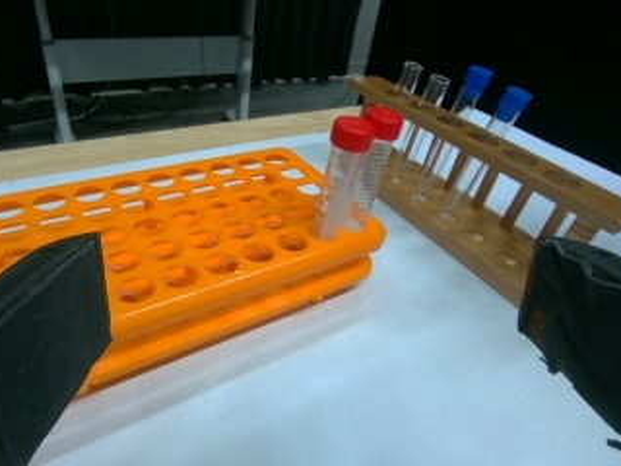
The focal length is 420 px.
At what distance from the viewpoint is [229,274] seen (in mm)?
212

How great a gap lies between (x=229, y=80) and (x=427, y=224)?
217.4cm

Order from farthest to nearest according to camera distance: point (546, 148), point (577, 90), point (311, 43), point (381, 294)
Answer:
1. point (311, 43)
2. point (577, 90)
3. point (546, 148)
4. point (381, 294)

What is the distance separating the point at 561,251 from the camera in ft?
0.264

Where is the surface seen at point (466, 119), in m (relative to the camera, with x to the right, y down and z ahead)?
(0.120, -0.088, 0.338)

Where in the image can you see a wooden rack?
[524, 185]

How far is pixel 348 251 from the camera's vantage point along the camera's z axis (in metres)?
0.252

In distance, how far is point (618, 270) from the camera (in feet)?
0.242

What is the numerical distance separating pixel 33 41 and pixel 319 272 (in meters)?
2.096

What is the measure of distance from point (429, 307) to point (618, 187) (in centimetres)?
34.2

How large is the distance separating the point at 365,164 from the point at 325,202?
0.099 ft

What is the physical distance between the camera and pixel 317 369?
0.234 m

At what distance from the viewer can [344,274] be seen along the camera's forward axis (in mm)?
266

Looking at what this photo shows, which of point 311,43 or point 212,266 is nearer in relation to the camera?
point 212,266

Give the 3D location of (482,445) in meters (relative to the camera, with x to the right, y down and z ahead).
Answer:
(0.085, 0.106, 0.216)

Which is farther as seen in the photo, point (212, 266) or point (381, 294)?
point (381, 294)

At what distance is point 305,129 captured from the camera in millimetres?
544

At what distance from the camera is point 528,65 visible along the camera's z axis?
1.114 metres

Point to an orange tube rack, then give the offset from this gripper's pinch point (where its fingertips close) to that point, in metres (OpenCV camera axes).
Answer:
[156,241], offset (-0.083, -0.003, 0.108)
